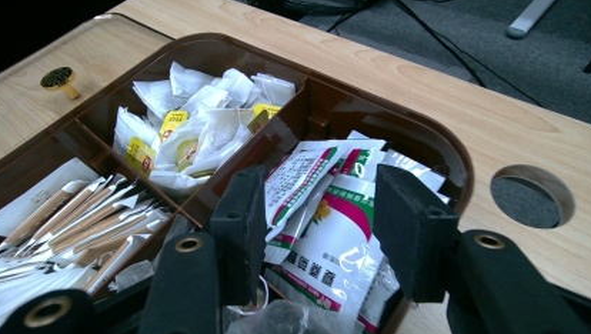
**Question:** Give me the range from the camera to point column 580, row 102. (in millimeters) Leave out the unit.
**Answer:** 1036

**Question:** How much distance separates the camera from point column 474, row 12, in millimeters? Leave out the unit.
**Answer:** 1385

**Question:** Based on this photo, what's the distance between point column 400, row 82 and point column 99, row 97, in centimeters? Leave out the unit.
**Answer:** 25.7

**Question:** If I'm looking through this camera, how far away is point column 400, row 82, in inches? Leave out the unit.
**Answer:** 11.4

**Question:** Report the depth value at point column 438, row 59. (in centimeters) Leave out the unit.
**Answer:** 124.2

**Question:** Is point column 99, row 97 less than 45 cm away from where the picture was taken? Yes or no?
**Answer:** Yes

